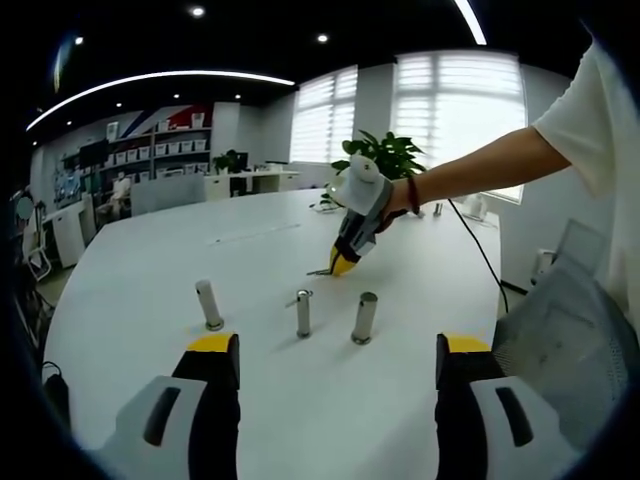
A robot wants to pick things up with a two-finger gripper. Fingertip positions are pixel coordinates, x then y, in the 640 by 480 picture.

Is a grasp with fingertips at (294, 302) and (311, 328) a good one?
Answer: Yes

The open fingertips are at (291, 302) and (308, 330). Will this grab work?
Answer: Yes

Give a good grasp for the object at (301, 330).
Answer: [[276, 321], [321, 312]]

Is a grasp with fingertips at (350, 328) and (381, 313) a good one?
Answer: Yes

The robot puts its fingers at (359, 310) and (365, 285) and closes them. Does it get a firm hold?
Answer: No

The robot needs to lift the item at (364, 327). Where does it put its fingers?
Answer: [[347, 315], [382, 321]]

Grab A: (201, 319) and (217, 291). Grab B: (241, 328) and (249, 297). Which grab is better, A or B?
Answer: A

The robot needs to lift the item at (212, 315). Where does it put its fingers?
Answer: [[193, 308], [223, 300]]

